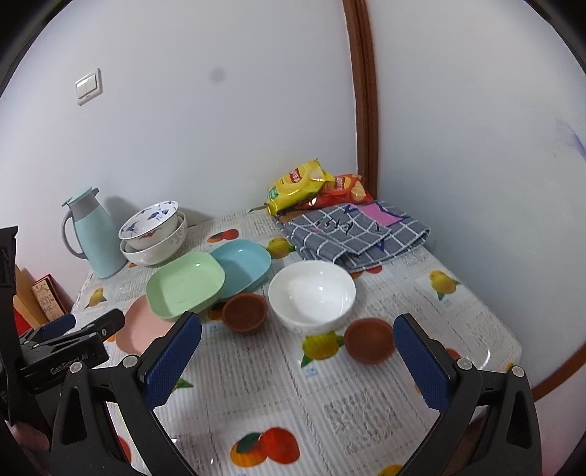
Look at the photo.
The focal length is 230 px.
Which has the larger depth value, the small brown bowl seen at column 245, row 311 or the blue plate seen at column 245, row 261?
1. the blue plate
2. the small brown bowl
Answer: 1.
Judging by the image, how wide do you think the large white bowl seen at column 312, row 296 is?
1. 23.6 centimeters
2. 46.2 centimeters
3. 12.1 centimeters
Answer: 3.
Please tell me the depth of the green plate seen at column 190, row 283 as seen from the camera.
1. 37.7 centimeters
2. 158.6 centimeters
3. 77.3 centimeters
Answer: 1.
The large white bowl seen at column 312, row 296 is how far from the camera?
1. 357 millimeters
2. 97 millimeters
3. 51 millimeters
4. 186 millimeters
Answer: 1.
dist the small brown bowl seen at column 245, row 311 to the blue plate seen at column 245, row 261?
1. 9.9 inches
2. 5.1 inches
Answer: 2.
